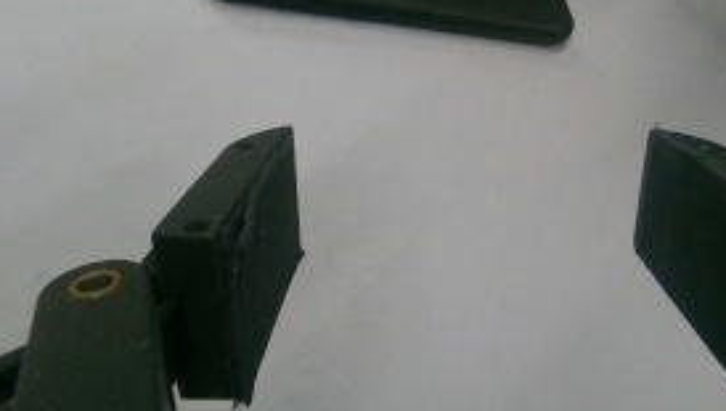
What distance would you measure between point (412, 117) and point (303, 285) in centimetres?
7.8

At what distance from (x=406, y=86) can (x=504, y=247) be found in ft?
0.24

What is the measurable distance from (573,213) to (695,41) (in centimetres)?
15.5

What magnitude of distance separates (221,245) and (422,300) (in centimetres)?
11.8

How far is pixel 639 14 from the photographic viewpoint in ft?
0.94

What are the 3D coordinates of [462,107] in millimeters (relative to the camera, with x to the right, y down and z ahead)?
(40, -39, 225)

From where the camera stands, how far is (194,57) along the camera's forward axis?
0.667 ft

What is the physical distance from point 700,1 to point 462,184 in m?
0.22

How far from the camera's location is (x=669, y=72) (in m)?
0.27

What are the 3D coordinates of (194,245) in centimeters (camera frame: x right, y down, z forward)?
(-2.0, 0.5, 7.2)

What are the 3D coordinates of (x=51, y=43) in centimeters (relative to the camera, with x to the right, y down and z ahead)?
(-10.1, -5.3, 19.1)

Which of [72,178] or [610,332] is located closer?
[72,178]

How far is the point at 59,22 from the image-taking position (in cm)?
19.5

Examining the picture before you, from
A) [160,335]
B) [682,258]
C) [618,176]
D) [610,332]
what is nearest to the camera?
[160,335]

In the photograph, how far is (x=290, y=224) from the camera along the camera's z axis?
110mm

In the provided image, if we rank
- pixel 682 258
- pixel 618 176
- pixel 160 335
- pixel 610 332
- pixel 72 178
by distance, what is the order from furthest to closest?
pixel 618 176, pixel 610 332, pixel 72 178, pixel 682 258, pixel 160 335

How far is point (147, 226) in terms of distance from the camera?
0.564 ft

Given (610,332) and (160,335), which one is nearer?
(160,335)

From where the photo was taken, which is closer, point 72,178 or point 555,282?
point 72,178

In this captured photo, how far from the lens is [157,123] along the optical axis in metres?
0.19

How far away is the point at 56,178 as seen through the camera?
0.563 ft

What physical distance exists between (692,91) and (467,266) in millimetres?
169

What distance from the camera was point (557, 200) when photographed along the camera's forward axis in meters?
0.22
